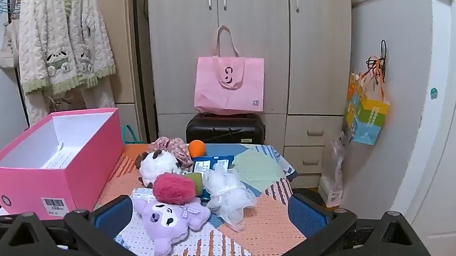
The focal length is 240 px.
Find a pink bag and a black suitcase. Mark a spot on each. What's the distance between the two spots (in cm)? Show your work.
Pink bag: at (230, 83), depth: about 107.6 cm
Black suitcase: at (206, 127), depth: about 108.0 cm
Offset in the image plane: about 22.6 cm
Depth offset = 108.0 - 107.6 = 0.4 cm
Total distance = sqrt(offset in the image plane^2 + depth offset^2) = sqrt(22.6^2 + 0.4^2) = 22.6 cm
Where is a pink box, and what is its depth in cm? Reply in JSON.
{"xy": [54, 170], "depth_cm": 29.6}
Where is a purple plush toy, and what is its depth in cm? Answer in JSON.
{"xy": [167, 223], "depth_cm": 31.7}
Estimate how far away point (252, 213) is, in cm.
37.5
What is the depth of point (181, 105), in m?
1.263
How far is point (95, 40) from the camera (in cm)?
109.8
